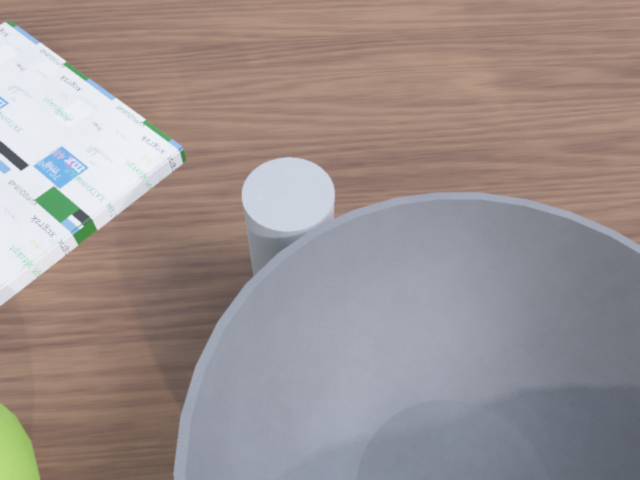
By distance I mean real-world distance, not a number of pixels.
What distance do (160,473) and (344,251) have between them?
0.103 m

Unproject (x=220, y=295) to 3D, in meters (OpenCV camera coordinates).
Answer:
(-0.042, 0.023, 0.274)

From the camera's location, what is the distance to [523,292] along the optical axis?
0.240 metres

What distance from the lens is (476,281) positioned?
0.242m

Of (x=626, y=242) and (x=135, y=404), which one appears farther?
(x=135, y=404)

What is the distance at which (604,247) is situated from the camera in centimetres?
21.8

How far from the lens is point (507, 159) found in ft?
1.039

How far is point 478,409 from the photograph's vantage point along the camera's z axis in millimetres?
244

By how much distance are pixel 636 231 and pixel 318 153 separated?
0.150 metres

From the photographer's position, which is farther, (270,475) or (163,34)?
(163,34)

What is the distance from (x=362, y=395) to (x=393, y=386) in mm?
13

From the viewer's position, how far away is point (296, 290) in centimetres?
22.1

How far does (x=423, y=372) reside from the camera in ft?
0.817

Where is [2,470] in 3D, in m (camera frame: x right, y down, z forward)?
(-0.089, 0.065, 0.183)

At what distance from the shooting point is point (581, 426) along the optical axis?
9.21 inches

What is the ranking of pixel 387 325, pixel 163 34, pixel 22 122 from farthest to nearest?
1. pixel 163 34
2. pixel 22 122
3. pixel 387 325

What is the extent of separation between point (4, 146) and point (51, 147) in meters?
0.022

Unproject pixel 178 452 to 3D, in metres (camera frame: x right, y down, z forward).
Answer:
(-0.038, 0.057, 0.174)

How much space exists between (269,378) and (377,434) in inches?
1.92

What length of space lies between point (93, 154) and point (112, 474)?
0.477ft

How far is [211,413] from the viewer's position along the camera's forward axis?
0.193 m

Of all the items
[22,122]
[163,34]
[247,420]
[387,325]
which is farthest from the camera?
[163,34]

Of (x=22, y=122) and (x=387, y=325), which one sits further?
(x=22, y=122)
